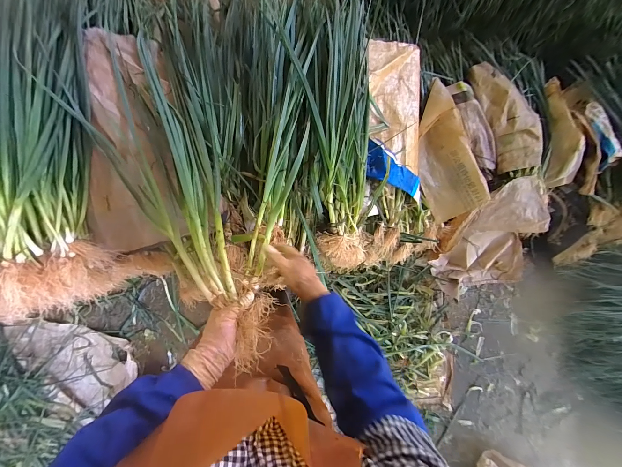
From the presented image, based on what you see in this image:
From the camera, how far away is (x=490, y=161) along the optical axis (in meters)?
1.03

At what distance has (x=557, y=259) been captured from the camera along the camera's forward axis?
132.1 centimetres

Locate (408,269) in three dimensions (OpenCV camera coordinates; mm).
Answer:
(442, 163, 1241)

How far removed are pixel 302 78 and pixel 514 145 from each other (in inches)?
32.85

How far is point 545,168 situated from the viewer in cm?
107.1

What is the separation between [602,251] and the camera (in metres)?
1.22

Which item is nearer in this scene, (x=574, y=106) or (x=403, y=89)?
(x=403, y=89)

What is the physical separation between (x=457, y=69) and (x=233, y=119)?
90.5 centimetres

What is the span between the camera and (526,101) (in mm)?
1045

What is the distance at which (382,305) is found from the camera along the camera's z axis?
4.123ft

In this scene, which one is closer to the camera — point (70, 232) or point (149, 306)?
point (70, 232)

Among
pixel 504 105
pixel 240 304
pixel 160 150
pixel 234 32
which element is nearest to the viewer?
pixel 240 304

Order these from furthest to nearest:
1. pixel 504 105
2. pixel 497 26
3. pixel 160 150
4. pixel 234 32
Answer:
pixel 497 26
pixel 504 105
pixel 234 32
pixel 160 150

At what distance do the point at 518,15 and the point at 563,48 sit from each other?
0.795ft

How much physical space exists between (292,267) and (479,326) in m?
1.30

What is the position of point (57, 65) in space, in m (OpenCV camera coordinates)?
(-0.588, -0.390, 0.633)

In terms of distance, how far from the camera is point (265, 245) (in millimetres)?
518

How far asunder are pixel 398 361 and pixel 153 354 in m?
1.18

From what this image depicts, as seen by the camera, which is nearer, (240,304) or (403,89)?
(240,304)

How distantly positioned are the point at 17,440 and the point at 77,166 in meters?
1.33

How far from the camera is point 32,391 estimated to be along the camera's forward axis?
1.17 metres

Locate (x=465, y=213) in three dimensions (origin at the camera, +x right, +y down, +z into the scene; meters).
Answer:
(0.524, -0.069, 0.927)

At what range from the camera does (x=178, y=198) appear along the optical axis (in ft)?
1.97
